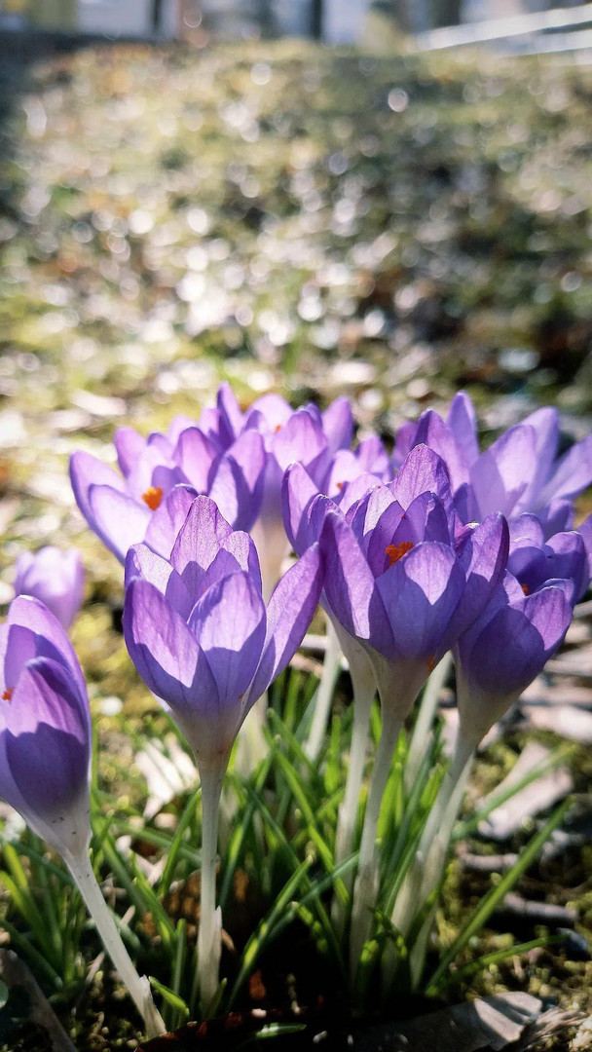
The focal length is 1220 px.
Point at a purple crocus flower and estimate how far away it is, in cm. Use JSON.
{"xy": [211, 657], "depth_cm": 21.9}
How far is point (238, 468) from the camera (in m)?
0.254
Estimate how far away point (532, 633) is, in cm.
22.9
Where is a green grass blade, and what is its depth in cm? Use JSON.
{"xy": [496, 896], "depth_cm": 28.2}
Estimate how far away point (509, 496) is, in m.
0.267
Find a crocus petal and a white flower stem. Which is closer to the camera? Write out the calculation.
Crocus petal: at (288, 618), depth ≈ 22.5 cm
White flower stem: at (370, 842), depth ≈ 25.3 cm
Compare the depths: 22.5 < 25.3
Answer: crocus petal
